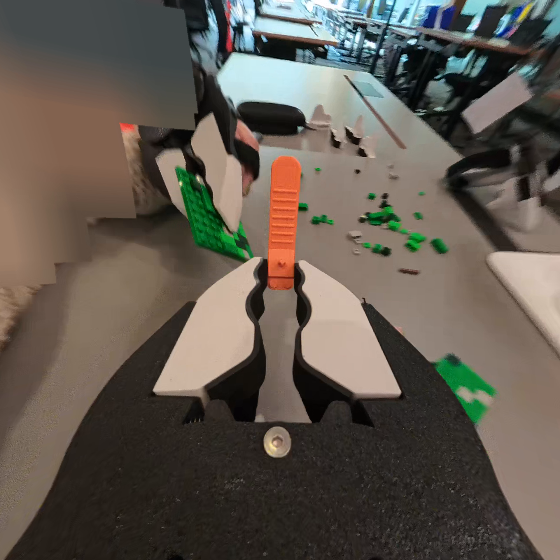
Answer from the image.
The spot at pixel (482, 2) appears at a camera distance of 157.9in.
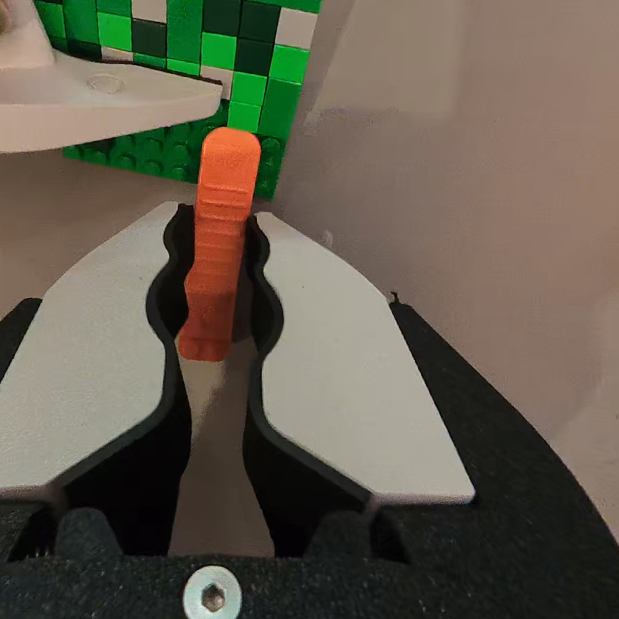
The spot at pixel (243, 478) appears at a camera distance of 7.2in.
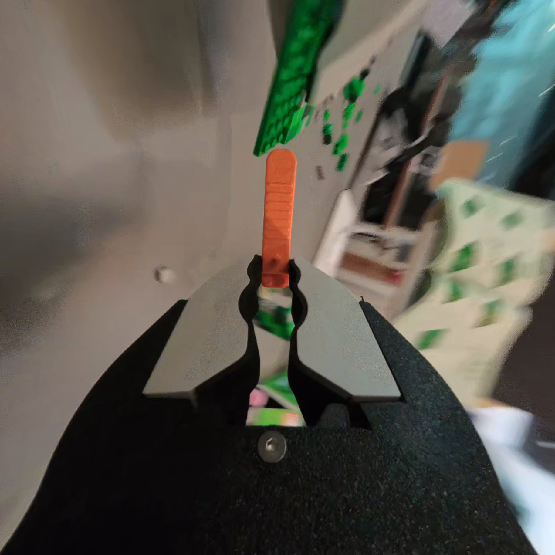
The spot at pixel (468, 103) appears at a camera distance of 147.0in.
